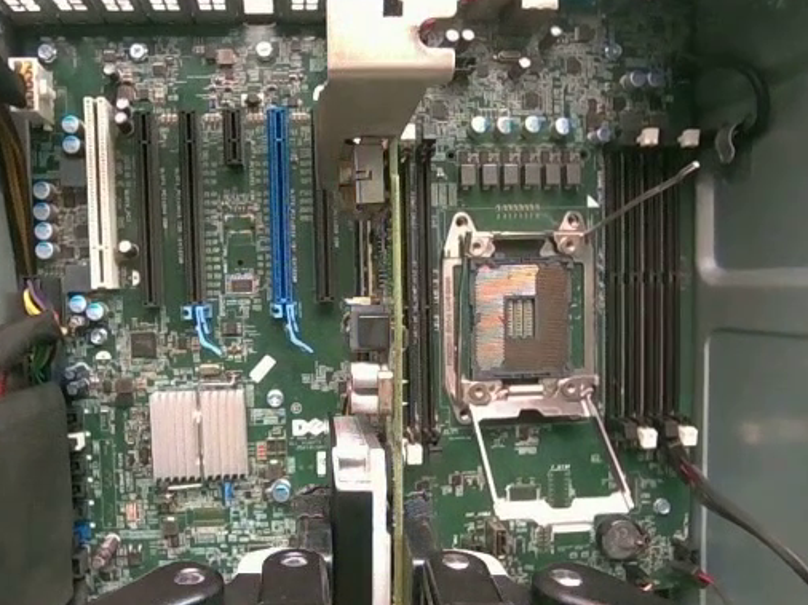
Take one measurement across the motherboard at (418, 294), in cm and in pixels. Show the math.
Actual size ~ 30.6 cm
Endpoints: (65, 302), (691, 288)
Apparent size = sqrt((691 - 65)**2 + (302 - 288)**2) = 626 px
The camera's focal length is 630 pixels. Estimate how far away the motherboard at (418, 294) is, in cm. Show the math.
Depth = focal length * actual size / apparent size = 630 * 30.6 / 626 = 30.8 cm
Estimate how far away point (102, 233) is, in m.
0.284
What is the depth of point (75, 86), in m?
0.291
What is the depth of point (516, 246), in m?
0.307
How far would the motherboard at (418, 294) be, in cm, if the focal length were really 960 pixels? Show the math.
Depth = focal length * actual size / apparent size = 960 * 30.6 / 626 = 46.9 cm
